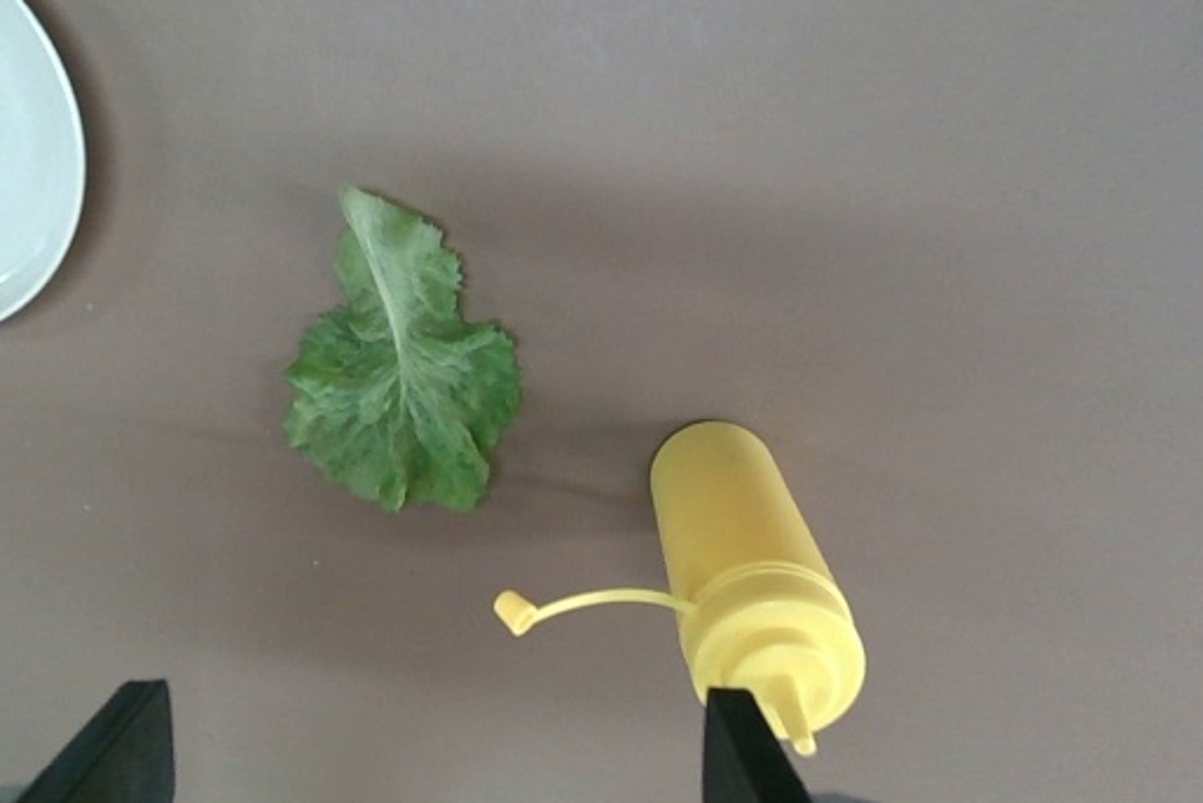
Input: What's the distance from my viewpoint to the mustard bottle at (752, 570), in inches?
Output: 12.7 inches
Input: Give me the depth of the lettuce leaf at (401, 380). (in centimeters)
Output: 45.0 centimeters
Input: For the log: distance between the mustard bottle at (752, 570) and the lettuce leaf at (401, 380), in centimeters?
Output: 20.0 centimeters
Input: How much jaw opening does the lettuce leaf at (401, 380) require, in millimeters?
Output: 113 millimeters
